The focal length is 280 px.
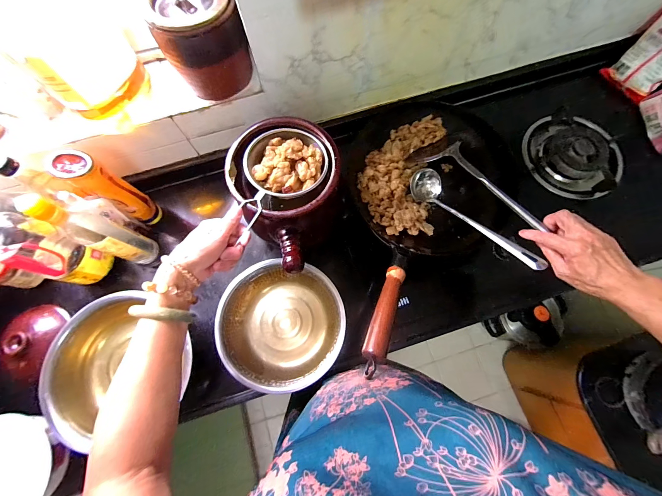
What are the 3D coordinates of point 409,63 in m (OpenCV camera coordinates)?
(0.174, -0.407, 0.622)

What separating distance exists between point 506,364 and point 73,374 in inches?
66.34

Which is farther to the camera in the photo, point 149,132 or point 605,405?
point 605,405

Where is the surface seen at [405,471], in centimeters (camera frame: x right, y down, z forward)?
(5.7, 17.1, 21.5)

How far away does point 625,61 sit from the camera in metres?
0.79

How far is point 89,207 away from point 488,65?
952mm

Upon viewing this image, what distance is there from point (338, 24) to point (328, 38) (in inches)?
1.07

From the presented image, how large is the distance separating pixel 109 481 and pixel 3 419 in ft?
1.69

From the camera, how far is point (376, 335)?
394 millimetres

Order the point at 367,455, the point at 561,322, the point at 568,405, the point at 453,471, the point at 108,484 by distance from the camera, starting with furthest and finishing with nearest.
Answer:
1. the point at 561,322
2. the point at 568,405
3. the point at 108,484
4. the point at 367,455
5. the point at 453,471

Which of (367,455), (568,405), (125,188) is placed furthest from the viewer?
(568,405)

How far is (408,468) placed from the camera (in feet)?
0.71

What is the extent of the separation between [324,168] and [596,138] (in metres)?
0.73

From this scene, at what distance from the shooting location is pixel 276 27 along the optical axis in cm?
46.2

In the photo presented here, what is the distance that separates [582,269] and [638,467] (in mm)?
824

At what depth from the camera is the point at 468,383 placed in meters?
1.39

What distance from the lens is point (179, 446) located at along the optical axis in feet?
3.09

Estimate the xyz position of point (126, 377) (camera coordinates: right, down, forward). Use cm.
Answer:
(-22.8, 14.4, 31.4)

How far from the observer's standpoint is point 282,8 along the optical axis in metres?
0.44

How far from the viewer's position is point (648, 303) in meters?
0.35

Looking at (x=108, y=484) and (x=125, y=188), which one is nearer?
(x=108, y=484)

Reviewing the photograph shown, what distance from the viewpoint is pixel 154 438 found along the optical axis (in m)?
0.30
